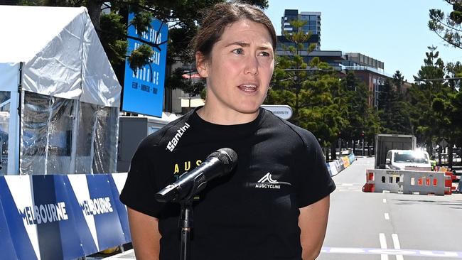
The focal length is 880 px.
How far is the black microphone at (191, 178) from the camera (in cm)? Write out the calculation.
Opposite edges: (163, 202), (234, 150)
True size parallel to the image plane ≈ 27.6 cm
Size in the image = √((234 - 163)² + (202 - 150)²) = 88 px
Depth = focal length × true size / size in the image = 880 × 27.6 / 88 = 276.0 cm
